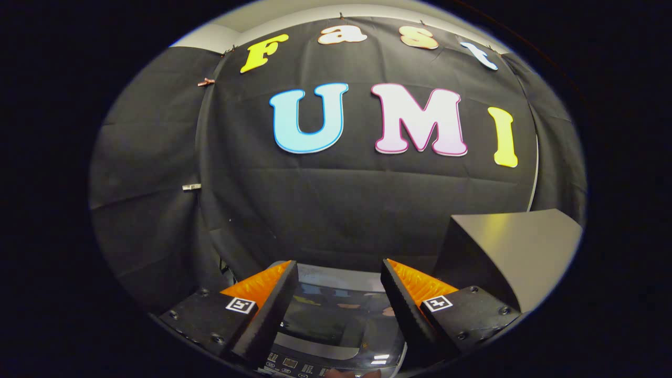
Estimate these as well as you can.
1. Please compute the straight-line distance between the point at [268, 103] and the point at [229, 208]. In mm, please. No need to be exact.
603
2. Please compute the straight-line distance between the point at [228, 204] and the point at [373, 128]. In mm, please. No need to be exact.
772
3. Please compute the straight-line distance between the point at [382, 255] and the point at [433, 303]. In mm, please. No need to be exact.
640
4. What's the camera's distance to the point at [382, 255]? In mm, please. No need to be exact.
653
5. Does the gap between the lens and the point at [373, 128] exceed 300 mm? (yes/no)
Yes
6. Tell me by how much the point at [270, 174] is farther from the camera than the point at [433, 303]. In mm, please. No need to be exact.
588
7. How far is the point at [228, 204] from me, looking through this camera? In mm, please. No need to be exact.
736
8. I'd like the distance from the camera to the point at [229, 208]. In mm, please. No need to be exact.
740
